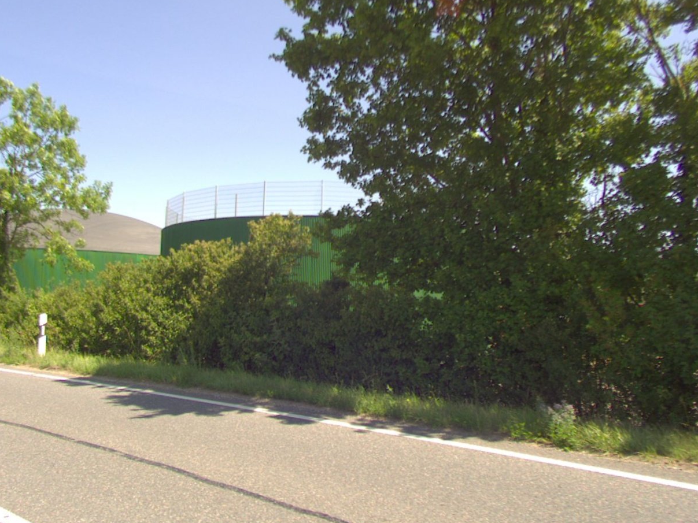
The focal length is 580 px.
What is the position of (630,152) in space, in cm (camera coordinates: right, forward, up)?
(353, 782, 133)

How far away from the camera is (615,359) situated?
7.50m

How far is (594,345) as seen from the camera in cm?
757

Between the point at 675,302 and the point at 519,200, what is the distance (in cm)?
234

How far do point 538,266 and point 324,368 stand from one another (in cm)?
359

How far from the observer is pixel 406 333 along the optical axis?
8.95m

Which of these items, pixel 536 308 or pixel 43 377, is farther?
pixel 43 377

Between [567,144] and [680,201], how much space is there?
1.54 metres

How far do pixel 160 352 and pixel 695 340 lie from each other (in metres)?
8.97

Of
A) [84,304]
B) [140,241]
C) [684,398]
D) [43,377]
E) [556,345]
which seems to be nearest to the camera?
[684,398]

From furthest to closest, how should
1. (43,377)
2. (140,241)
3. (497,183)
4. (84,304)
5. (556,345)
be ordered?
(140,241), (84,304), (43,377), (497,183), (556,345)

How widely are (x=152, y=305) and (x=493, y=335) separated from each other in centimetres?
716

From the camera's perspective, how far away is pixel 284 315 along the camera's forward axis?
10198 mm

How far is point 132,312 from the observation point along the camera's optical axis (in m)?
11.8

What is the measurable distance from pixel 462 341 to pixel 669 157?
3.52 meters

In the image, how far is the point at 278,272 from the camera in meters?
11.2

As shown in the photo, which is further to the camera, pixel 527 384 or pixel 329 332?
pixel 329 332

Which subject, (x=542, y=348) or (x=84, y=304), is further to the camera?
(x=84, y=304)

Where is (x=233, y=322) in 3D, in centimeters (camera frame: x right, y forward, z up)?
(-220, 1077, -112)

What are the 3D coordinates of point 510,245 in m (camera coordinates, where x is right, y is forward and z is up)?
(2.26, 8.48, 0.20)

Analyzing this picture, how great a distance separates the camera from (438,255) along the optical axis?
8.87 meters

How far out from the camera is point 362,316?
9.27 metres

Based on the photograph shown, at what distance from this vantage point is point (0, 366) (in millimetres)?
10639
